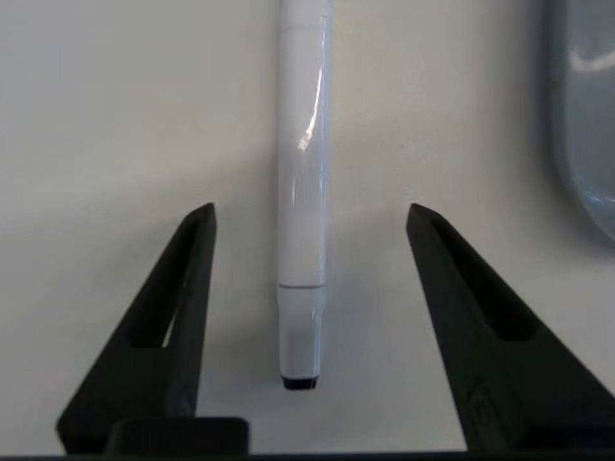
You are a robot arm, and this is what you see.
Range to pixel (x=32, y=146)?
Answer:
Close to 14.3 cm.
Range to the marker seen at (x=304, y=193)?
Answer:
Close to 14.8 cm.
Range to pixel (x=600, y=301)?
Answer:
Close to 17.2 cm.
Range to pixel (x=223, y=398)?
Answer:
Close to 15.8 cm.
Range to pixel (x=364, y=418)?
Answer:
Close to 16.6 cm.
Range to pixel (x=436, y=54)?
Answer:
Close to 15.8 cm.
